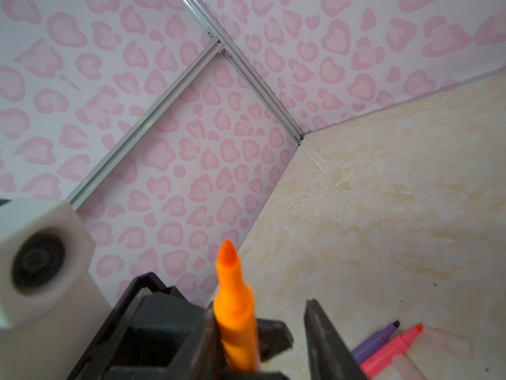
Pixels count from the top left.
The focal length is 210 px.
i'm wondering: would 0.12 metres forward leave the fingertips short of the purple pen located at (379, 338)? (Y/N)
N.

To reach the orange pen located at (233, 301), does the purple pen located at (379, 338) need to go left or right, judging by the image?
left

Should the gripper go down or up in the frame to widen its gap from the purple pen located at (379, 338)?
up

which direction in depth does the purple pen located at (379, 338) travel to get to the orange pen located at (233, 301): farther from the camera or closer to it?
closer

